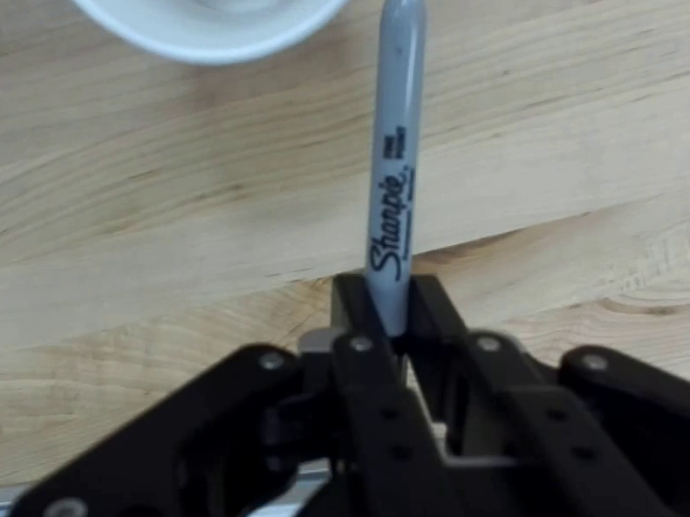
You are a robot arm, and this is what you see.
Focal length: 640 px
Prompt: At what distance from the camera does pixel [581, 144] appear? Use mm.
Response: approximately 280 mm

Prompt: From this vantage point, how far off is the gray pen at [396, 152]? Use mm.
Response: approximately 155 mm

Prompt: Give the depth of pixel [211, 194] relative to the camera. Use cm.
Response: approximately 27.2 cm

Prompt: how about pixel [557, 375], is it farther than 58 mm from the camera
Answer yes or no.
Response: yes

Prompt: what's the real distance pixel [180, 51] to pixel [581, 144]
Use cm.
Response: approximately 18.8 cm

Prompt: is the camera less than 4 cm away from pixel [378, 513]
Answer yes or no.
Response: no

